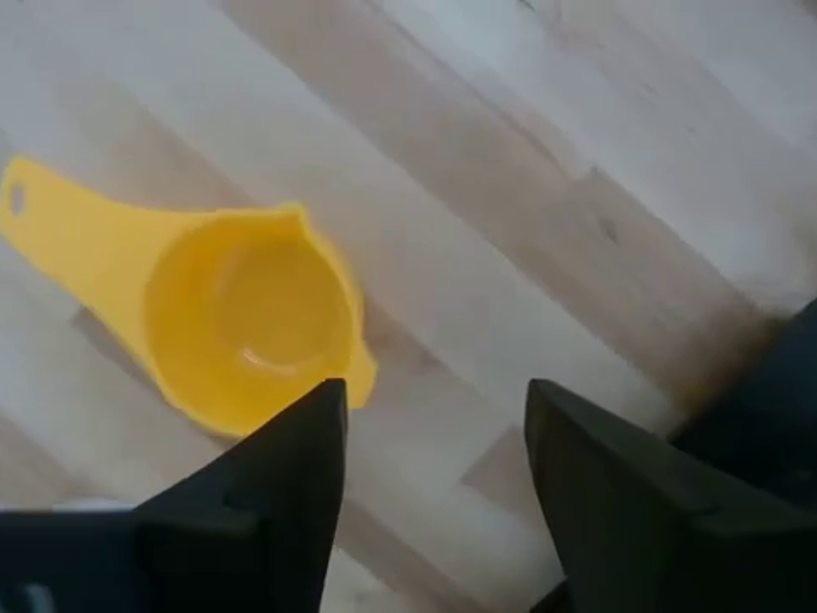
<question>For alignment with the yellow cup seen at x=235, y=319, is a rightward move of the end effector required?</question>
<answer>No</answer>
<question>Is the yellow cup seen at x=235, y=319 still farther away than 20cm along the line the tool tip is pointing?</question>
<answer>No</answer>
